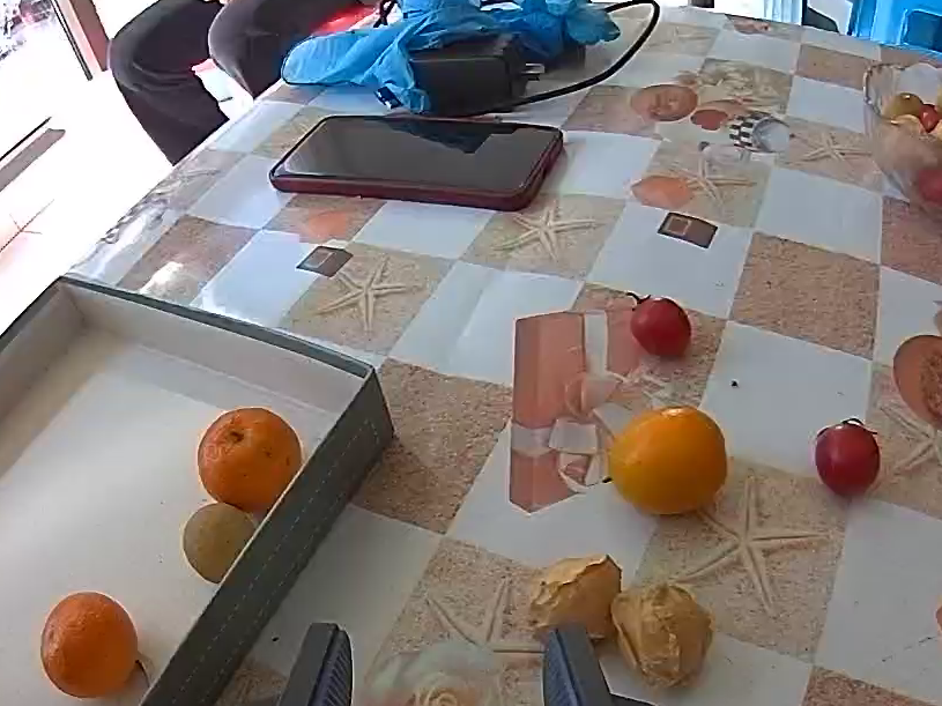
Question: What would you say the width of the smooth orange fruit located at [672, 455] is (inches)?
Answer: Close to 1.4 in.

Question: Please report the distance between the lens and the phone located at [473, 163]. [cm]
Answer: About 35.3 cm.

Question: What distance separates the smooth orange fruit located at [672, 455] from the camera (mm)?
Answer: 206 mm from the camera.

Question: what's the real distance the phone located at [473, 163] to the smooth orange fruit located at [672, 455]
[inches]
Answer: It comes to 8.6 in.

